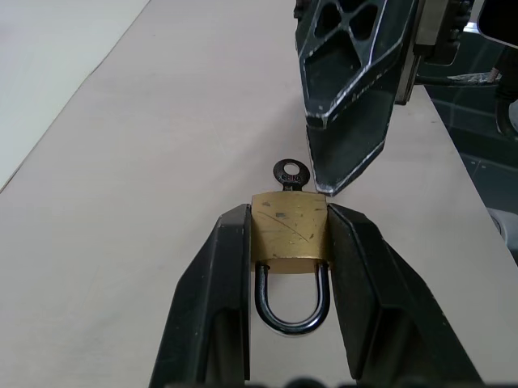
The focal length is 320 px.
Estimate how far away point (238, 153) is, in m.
0.287
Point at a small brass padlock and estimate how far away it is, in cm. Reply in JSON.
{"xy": [290, 236], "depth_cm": 9.1}
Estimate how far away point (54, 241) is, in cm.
22.6
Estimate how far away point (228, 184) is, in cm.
26.3
